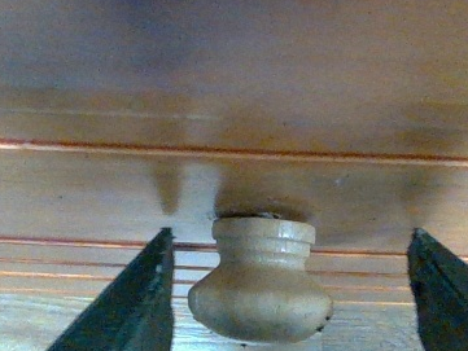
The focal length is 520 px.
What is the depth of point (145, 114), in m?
0.06
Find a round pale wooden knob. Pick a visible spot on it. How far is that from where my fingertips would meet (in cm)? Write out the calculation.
Where the fingertips would meet: at (281, 240), depth ≈ 10.0 cm
Round pale wooden knob: at (259, 280), depth ≈ 8.7 cm
Ahead = object depth − fingertip depth = 8.7 − 10.0 = -1.3 cm
Right of the fingertips ≈ -0.5 cm
Down from the fingertips ≈ 0.4 cm
Distance = √(ahead² + right² + down²) = √((-1.3)² + (-0.5)² + 0.4²) = 1.4 cm
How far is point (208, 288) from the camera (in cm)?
8.8
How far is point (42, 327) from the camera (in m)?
0.39
